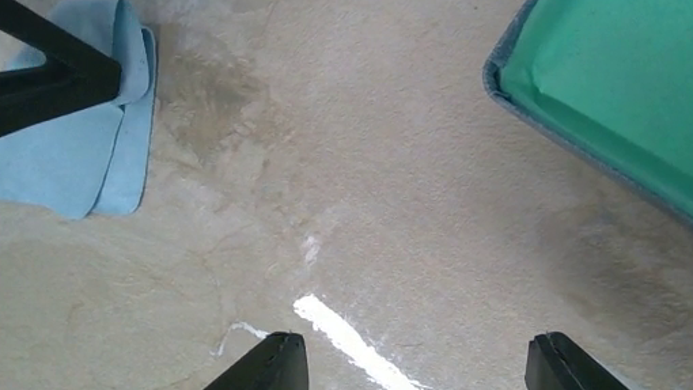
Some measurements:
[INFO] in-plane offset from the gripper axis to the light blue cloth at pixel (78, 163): 144 millimeters to the left, 20 millimeters down
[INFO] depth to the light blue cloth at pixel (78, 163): 222 millimeters
